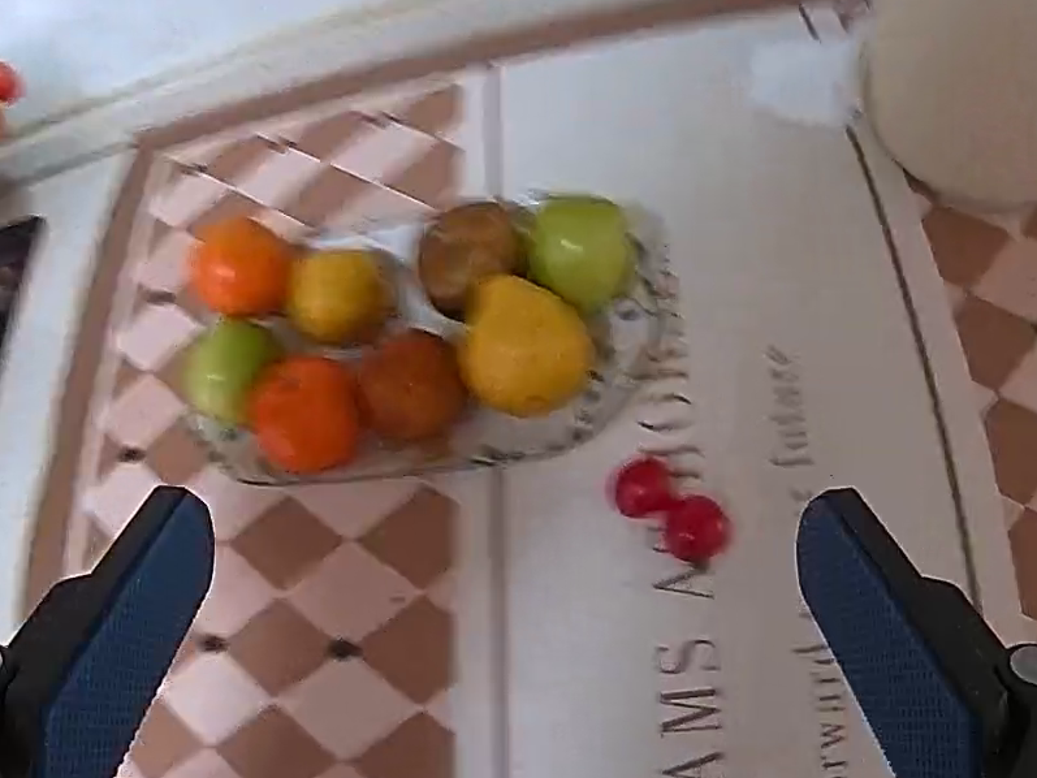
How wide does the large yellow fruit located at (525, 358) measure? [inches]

2.4 inches

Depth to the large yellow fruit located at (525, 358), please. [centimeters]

36.7 centimeters

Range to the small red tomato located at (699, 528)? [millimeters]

339 millimeters

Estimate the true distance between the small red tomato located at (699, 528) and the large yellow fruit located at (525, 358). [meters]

0.111 meters

